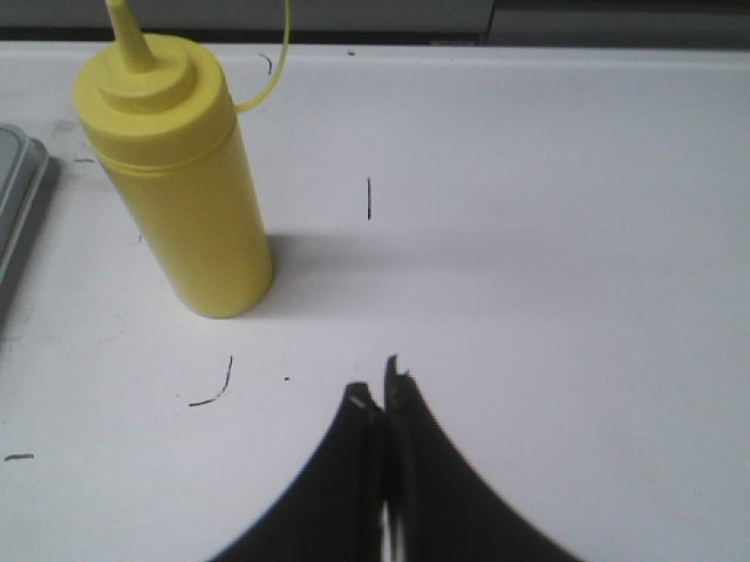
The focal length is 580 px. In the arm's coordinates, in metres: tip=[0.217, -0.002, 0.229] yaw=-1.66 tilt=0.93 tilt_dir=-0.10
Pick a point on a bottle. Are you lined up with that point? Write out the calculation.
Bottle: at (157, 111)
Spot straight below the gripper: (385, 560)
Error right in the picture ≈ -0.088 m
Error up in the picture ≈ 0.144 m
Picture right, in the arm's axes = (cos(yaw), sin(yaw)) = (cos(-1.66), sin(-1.66)) = (-0.089, -0.996)
Picture up, in the arm's axes = (-sin(yaw), cos(yaw)) = (0.996, -0.089)
Move = error right × picture right + error up × picture up = -0.088 × (-0.089, -0.996) + 0.144 × (0.996, -0.089) = (0.151, 0.075) m
Goal = tip + move = (0.217, -0.002) + (0.151, 0.075) = (0.368, 0.073) m
Length of the move = √(0.151² + 0.075²) = 0.169 m
Lined up (within 0.02 m)? 0.169 ≥ 0.02, so no
